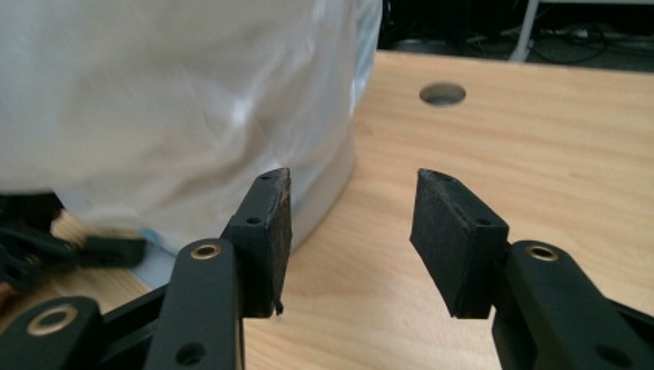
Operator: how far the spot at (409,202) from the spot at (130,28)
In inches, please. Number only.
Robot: 8.6
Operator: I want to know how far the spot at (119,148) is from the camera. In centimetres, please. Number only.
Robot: 14.1
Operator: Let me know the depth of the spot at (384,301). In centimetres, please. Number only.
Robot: 21.9
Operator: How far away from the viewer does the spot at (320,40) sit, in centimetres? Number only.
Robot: 15.5
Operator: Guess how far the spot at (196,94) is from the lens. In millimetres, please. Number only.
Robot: 136
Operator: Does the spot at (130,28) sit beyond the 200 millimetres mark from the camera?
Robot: no
